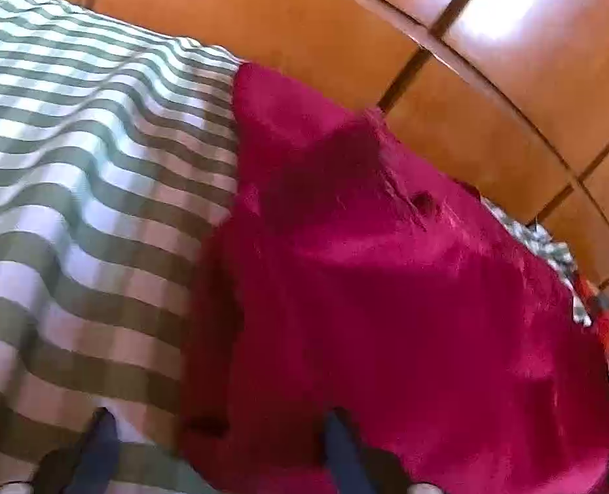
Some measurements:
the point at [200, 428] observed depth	11 centimeters
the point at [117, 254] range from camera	14 centimeters
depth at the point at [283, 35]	43 centimeters
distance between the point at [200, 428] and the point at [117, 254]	8 centimeters
